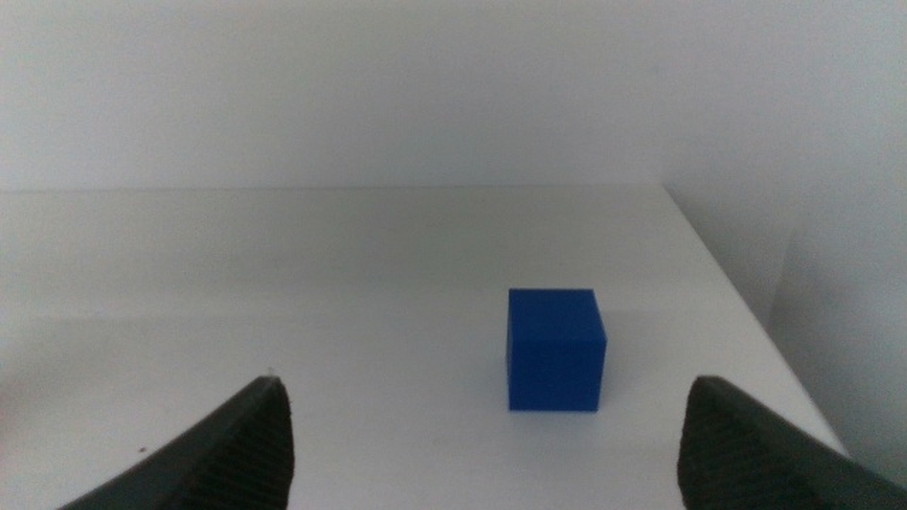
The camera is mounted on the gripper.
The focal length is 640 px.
(1) Tell me the distance from the camera to the blue cube seen at (556, 330).
Solution: 34.1 cm
(2) Is the blue cube seen at (556, 330) left or right of the gripper, and by how much?
Solution: 4.7 cm to the right
